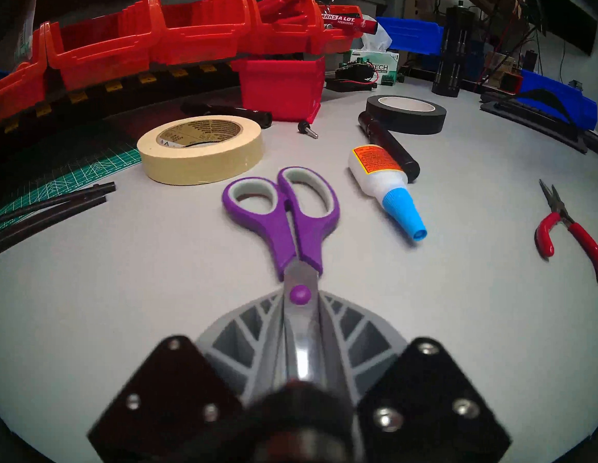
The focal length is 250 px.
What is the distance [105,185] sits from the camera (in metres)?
0.195

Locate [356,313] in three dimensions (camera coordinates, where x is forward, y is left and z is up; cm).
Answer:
(9.3, -2.2, -3.1)

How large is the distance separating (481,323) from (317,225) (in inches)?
3.89

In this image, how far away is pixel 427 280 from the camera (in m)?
0.129

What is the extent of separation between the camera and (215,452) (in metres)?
0.044

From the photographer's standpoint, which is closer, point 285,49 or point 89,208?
point 89,208

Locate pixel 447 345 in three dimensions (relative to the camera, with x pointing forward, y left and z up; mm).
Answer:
(102, -65, -50)

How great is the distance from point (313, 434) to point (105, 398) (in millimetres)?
88

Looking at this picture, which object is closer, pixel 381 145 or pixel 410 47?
pixel 381 145

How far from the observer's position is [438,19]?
870 mm

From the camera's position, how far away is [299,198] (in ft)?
0.614

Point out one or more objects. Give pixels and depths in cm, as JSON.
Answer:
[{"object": "red marker", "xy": [345, 20], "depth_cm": 32.8}]

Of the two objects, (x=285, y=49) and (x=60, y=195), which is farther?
(x=285, y=49)

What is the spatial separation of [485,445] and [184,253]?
0.500 feet

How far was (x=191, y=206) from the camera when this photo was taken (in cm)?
18.0

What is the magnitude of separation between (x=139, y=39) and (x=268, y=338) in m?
0.270

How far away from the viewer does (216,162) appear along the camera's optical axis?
0.196 m

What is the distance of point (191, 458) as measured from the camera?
42 mm
